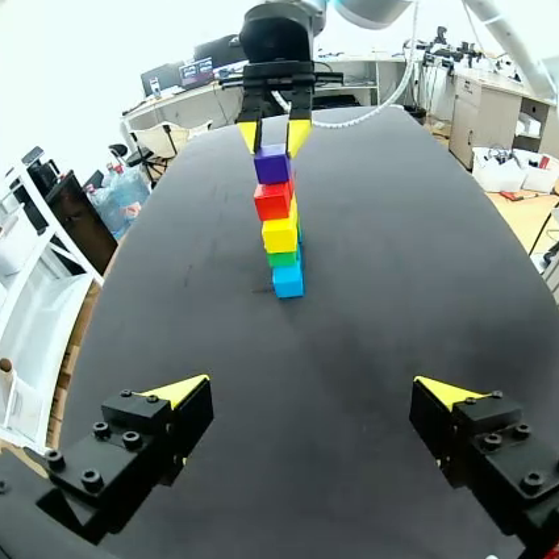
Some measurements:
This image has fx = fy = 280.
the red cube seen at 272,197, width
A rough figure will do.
34 mm
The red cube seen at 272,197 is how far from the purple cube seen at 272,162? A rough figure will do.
35 mm
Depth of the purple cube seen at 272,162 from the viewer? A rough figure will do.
244 mm
